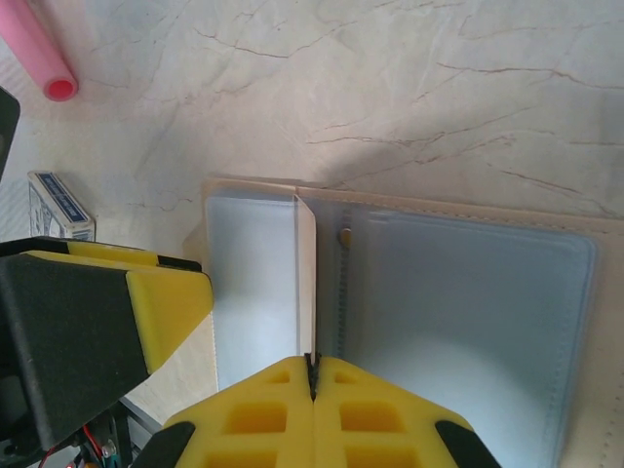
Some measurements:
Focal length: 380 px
Has the point at (556, 215) got more than 44 millimetres of space between it and the camera? Yes
What distance is the point at (85, 164) from the camera at (millimeters)? A rough figure will do. Just the number. 275
Looking at this photo, is the point at (598, 252) farther from the camera than the point at (93, 150)? No
